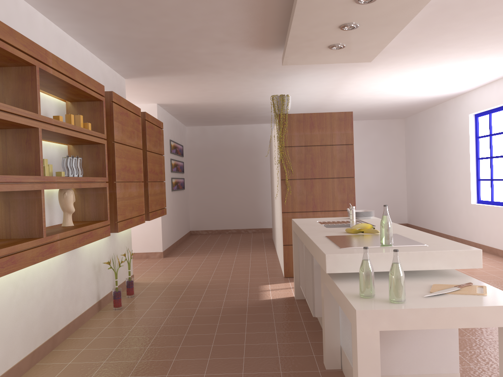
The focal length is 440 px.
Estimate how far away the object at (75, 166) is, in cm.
317.9
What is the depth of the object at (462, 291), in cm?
208.0
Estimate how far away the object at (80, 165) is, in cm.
323.0
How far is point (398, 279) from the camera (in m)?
1.883
